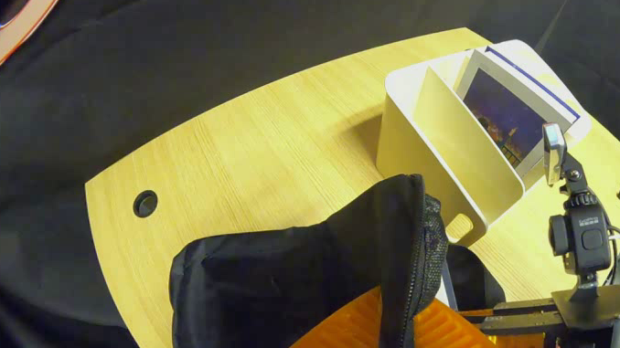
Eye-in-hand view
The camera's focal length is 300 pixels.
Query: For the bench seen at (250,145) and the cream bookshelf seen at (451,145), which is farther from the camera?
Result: Between the bench seen at (250,145) and the cream bookshelf seen at (451,145), the more distant from the lens is the bench.
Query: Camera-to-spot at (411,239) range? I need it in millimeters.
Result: The distance from the camera to the spot at (411,239) is 122 mm.
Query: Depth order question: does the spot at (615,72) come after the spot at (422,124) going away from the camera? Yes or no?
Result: Yes.
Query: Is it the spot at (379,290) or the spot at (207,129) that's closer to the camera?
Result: Of the two, the spot at (379,290) and the spot at (207,129), the one nearest the camera is the spot at (379,290).
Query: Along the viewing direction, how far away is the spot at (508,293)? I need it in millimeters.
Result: Measured from the camera, the spot at (508,293) is 326 mm away.
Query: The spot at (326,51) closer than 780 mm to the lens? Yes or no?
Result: Yes.
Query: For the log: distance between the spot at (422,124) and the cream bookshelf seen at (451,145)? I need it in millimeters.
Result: The spot at (422,124) and the cream bookshelf seen at (451,145) are 63 mm apart.
